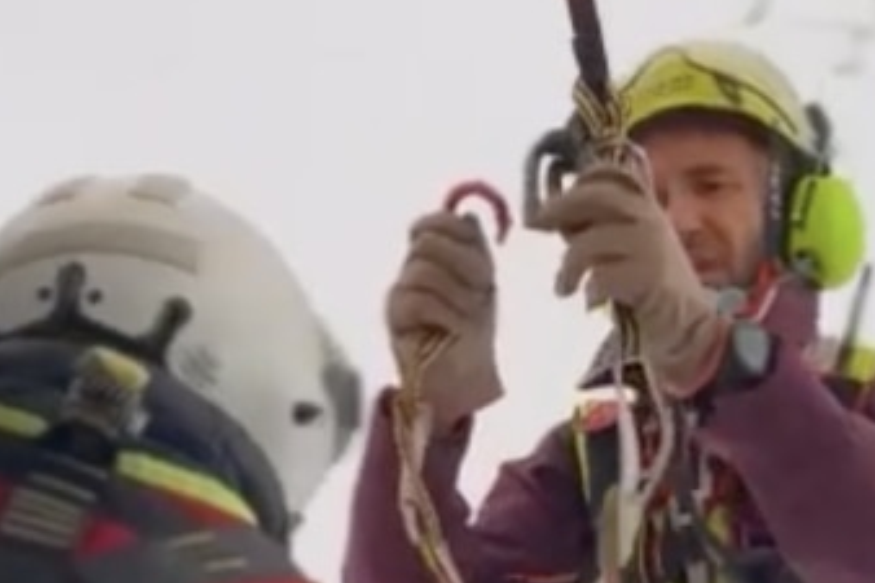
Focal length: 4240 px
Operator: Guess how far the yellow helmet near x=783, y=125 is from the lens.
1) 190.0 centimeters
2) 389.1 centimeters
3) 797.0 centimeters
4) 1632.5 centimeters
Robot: 2
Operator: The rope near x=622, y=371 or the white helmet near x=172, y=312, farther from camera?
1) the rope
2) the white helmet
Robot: 1
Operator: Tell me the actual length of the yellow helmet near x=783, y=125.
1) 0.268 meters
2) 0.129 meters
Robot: 1
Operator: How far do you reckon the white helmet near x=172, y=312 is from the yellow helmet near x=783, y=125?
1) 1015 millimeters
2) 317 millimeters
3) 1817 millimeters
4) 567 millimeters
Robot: 1
